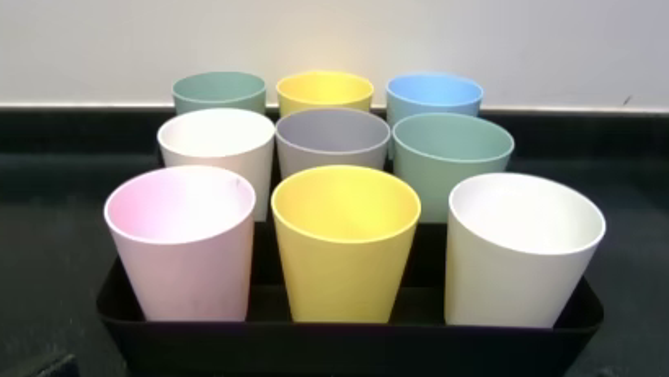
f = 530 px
distance from camera to the black tray at x=350, y=345, in mm?
259 millimeters

Need depth of the spot at x=421, y=247 from the camera. (Unit: mm)
322 millimeters

Estimate how far the black tray at x=350, y=345 lies from the spot at x=276, y=141 in the physical scene. (Unit: mm)
135 millimeters

Along the viewing direction, how far away is the spot at x=276, y=141, in mm?
329 millimeters

Find the real distance, not the image one, between the spot at x=583, y=79 and the spot at x=193, y=95. (Unit: mm)
341 millimeters

Estimate the camera's range to the spot at x=400, y=252. (Unit: mm)
252 millimeters

Please estimate how far the spot at x=397, y=157 lies from the spot at x=392, y=31. (Unit: mm)
171 millimeters

Camera-to-spot at x=392, y=31 range, in mm?
462 millimeters

